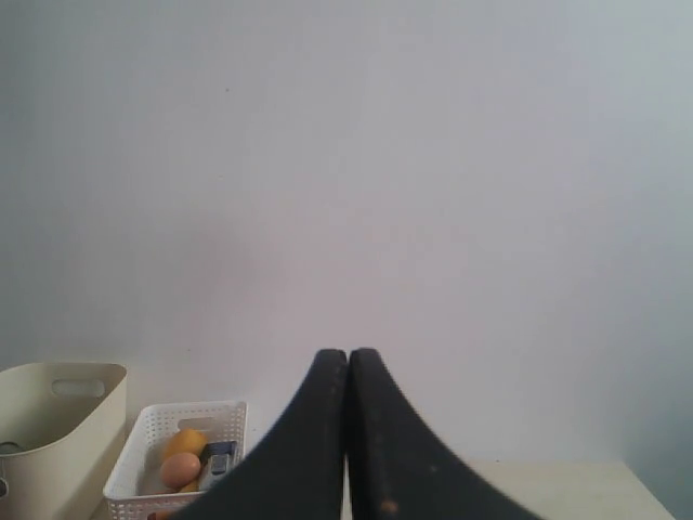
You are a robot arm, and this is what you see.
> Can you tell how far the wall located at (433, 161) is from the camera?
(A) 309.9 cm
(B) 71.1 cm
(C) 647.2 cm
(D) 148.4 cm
B
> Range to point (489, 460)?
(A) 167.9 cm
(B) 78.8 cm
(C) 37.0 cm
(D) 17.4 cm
B
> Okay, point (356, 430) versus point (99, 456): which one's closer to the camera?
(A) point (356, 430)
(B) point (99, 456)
A
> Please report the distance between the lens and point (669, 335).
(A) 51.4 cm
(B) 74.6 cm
B
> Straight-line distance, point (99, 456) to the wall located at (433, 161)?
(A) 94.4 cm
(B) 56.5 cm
B
